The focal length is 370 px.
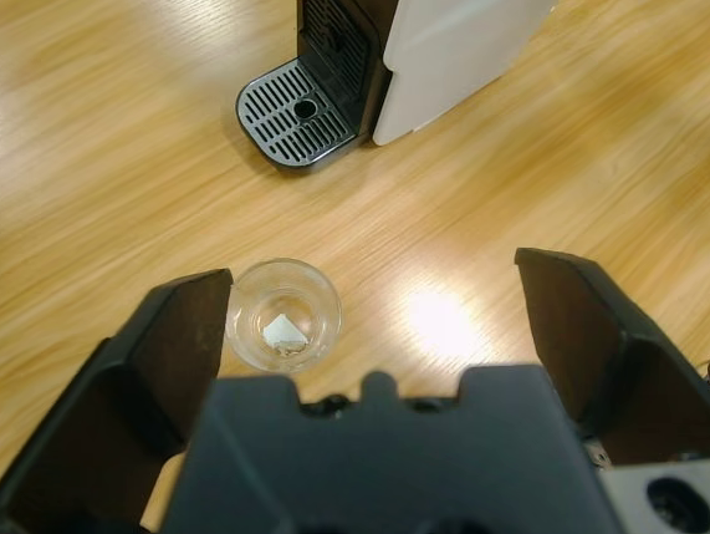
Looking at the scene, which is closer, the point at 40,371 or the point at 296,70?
the point at 40,371

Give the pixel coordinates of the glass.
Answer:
(286,315)

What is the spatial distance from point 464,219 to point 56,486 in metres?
0.338

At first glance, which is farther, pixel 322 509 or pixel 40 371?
pixel 40 371

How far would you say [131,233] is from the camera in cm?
29.9

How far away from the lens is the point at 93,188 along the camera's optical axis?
30.2 centimetres

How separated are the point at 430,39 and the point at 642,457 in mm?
247

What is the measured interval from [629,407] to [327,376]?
24.2cm

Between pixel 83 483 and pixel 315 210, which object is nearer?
pixel 83 483

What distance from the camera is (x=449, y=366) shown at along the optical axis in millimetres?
315

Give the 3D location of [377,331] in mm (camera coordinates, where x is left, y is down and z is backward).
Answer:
(-19, 55, -312)

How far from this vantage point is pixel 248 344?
0.954ft

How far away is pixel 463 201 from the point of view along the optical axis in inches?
13.95

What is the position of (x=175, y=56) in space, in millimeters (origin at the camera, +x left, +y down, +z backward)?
(154, -181, -339)

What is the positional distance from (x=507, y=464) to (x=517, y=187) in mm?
366

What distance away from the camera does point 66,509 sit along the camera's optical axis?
62mm

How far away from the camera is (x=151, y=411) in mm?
82

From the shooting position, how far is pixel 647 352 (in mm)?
72
